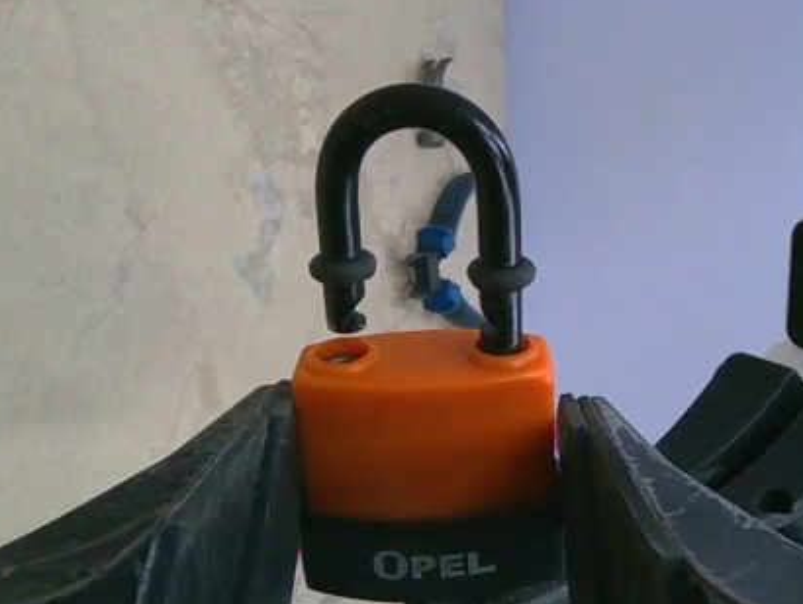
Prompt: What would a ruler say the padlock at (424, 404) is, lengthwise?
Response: My estimate is 8.1 cm.

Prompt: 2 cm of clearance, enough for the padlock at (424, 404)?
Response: No.

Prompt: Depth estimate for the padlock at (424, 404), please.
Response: 13.0 cm from the camera.

